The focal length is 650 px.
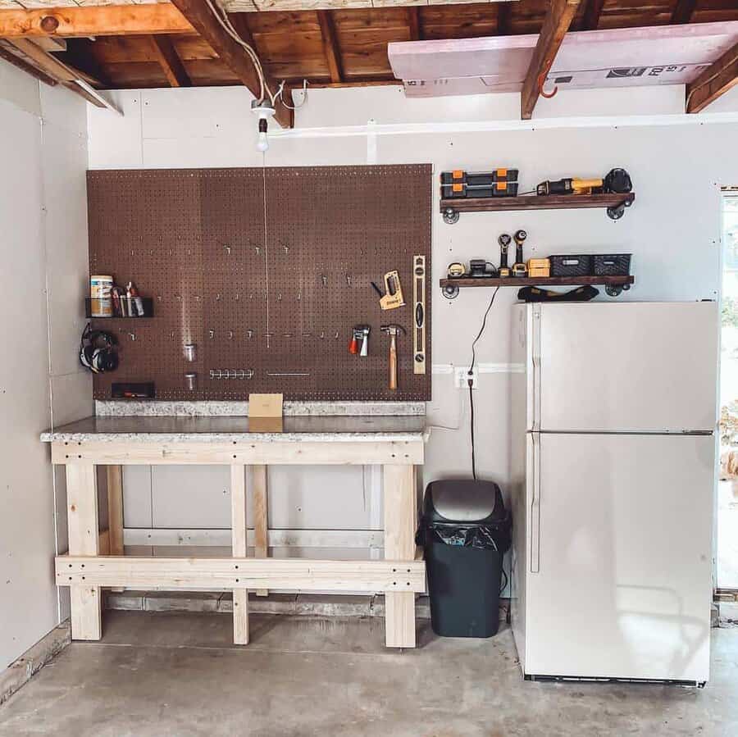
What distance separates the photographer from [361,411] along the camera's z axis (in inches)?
135

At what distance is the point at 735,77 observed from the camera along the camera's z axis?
2758mm

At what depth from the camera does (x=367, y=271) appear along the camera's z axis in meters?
3.37

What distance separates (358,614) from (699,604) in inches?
63.5

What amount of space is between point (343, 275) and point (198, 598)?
1.89m

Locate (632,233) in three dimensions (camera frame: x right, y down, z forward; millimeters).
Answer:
(1324, -679, 3279)

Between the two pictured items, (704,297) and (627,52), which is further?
(704,297)

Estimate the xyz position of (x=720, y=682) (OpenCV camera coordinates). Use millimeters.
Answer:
(1497, 1338, 2783)

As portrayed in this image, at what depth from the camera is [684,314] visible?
2600 mm

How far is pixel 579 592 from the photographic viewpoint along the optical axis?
8.95ft

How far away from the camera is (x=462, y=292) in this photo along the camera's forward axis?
3367 millimetres

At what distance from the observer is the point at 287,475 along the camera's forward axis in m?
3.52

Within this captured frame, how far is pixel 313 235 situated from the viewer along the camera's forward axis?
3.39 meters

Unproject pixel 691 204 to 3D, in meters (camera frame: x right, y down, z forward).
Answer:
(1.61, -0.82, 3.25)

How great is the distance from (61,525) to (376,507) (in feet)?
5.12

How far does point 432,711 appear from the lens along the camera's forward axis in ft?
8.46

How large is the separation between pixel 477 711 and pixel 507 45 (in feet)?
8.83

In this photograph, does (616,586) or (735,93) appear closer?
(616,586)

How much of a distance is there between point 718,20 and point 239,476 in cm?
305

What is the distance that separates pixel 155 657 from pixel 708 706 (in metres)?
2.38
